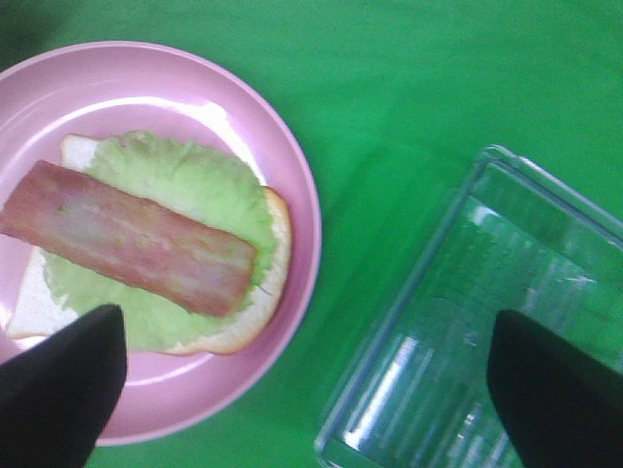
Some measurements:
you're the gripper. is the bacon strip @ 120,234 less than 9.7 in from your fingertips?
Yes

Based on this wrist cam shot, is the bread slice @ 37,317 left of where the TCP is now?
Yes

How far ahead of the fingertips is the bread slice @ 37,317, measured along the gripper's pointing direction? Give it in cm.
Something like 11.5 cm.

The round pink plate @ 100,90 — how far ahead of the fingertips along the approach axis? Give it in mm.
187 mm or so.

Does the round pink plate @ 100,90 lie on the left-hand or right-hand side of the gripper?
Going by the photo, left.

